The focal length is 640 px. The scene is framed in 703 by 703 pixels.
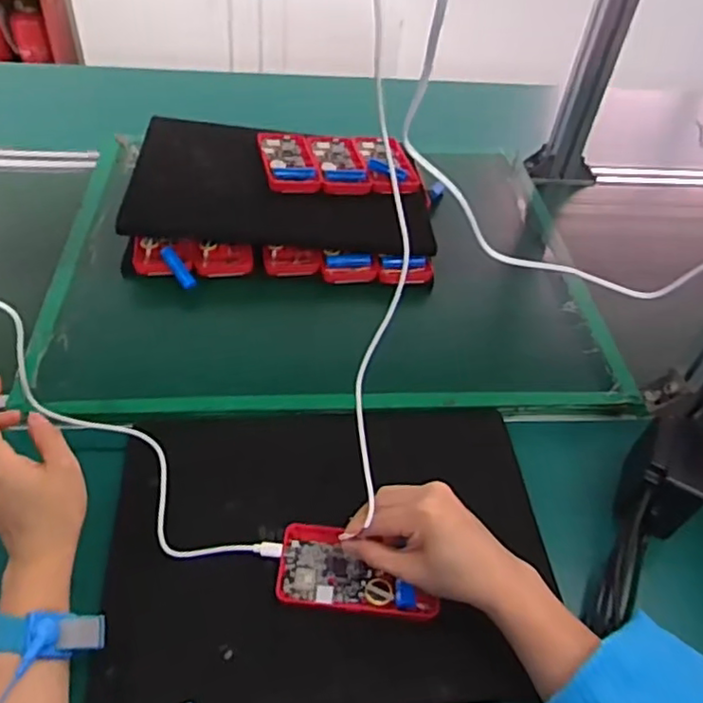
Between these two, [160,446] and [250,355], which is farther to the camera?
[250,355]

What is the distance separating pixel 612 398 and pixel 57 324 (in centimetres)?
56.2

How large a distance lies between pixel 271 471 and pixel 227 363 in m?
0.16

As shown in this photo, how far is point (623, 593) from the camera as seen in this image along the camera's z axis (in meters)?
0.50

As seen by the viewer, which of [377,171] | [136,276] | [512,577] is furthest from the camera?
[377,171]

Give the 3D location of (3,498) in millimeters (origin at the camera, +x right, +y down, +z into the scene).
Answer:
(-231, 98, 425)

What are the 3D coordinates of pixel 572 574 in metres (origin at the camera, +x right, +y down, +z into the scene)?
(0.180, 0.182, 0.523)

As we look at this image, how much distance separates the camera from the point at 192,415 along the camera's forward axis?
575mm

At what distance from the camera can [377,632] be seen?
471 millimetres

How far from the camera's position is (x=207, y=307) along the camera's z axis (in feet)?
2.29

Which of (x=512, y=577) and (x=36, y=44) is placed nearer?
(x=512, y=577)

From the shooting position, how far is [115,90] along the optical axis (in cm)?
131.9

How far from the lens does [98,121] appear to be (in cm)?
135.0

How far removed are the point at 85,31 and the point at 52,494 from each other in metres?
1.85

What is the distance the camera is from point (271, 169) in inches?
30.70

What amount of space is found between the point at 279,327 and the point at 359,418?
0.793 feet

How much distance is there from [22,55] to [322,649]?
2.22m

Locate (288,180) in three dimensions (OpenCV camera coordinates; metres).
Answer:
(-0.076, -0.207, 0.776)

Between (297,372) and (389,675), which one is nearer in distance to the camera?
(389,675)

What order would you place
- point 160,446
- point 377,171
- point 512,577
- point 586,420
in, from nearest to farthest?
point 512,577 < point 160,446 < point 586,420 < point 377,171

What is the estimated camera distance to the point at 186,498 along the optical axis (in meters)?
0.52

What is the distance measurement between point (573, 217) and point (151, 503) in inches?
30.26

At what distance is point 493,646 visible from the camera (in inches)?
17.83
